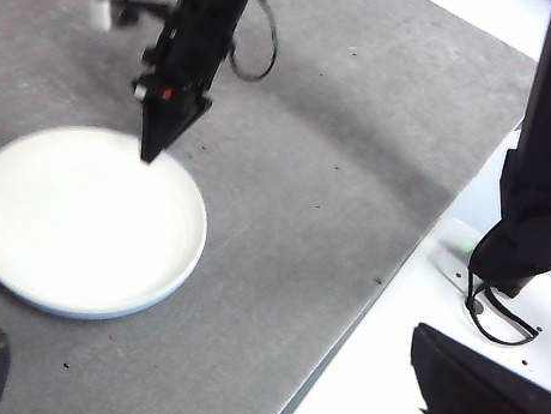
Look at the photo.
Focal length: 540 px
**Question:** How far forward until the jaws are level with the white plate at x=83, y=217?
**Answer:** 0.400 m in the pointing direction.

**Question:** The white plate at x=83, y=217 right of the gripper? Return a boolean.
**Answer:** false

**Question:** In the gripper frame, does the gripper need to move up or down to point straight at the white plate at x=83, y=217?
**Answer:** Move down.

